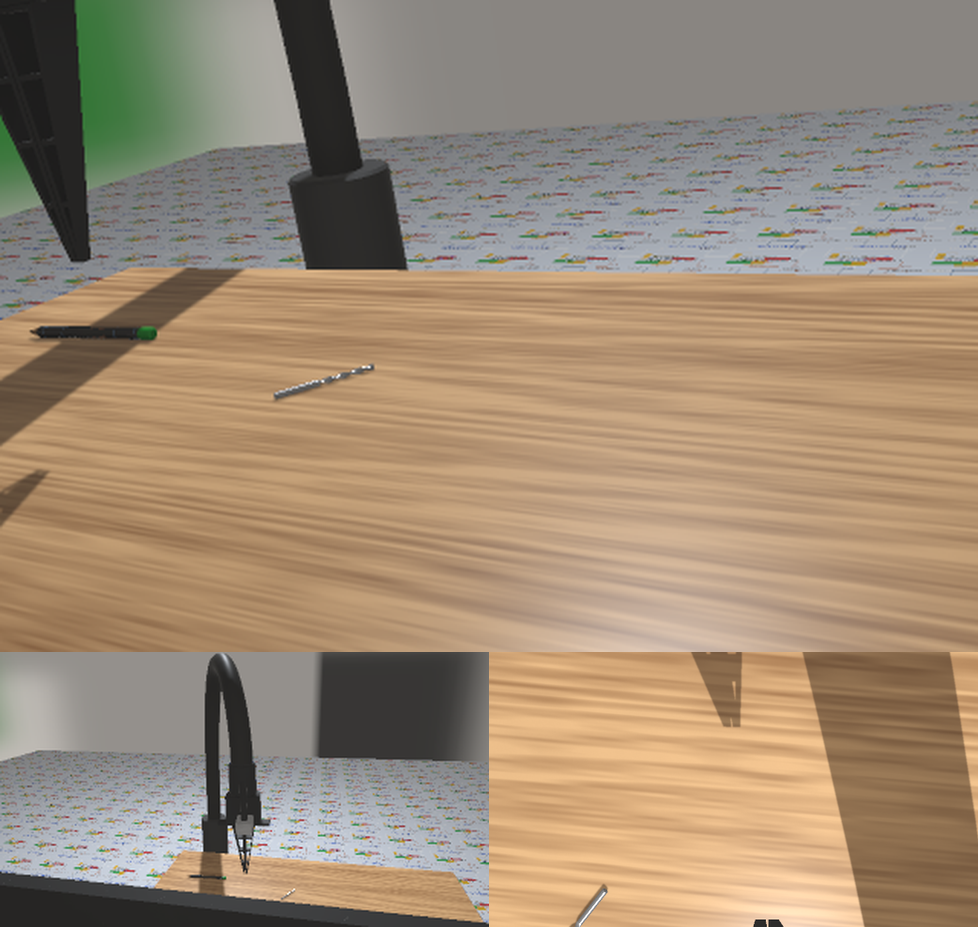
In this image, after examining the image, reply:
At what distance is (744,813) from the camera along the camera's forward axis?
0.212 m

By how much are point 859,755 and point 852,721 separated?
17mm

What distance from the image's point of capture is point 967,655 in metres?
0.197

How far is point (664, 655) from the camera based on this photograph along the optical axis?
200 mm

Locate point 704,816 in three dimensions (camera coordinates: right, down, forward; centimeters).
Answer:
(-1.5, 1.4, 21.2)

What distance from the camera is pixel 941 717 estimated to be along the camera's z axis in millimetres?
202

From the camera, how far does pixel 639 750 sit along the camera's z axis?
207 millimetres

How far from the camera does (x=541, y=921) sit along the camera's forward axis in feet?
0.733

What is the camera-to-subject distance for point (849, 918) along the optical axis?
22.0 cm

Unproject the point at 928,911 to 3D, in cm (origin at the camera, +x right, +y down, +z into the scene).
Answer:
(10.1, 6.3, 21.9)

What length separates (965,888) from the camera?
21.6cm

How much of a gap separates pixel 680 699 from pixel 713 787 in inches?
1.81

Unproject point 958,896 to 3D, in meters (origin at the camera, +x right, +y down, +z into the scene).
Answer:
(0.116, 0.055, 0.217)

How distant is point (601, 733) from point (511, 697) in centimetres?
4.7

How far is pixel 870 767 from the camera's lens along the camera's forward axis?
0.207 metres
